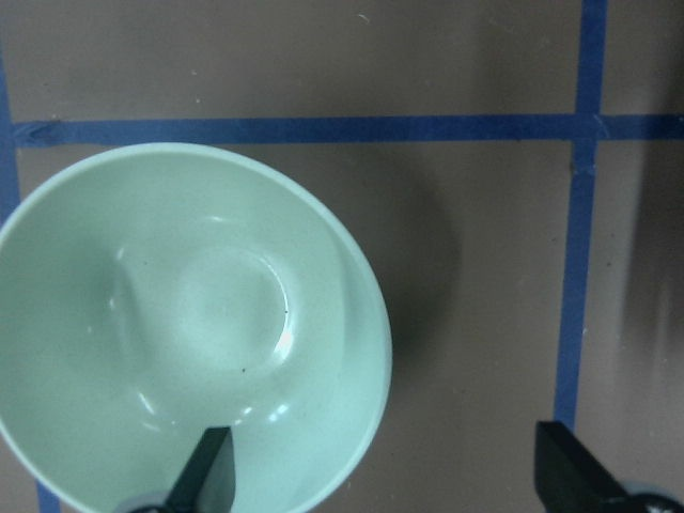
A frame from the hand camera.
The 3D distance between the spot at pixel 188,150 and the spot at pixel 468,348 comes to 13.9 cm.
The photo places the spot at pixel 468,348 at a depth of 21.4 cm.
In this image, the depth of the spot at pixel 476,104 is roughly 19.6 cm.
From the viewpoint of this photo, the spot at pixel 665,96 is 19.4 cm away.
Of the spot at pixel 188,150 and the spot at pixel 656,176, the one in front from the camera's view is the spot at pixel 188,150.
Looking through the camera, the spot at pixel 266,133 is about 19.9 cm away.
